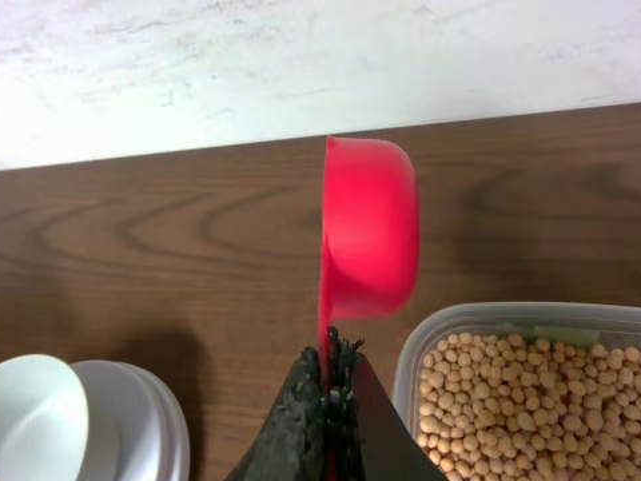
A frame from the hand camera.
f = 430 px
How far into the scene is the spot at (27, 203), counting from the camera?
49.9 centimeters
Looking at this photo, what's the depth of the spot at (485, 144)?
38.1 centimeters
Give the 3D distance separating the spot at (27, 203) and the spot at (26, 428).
30.7 centimeters
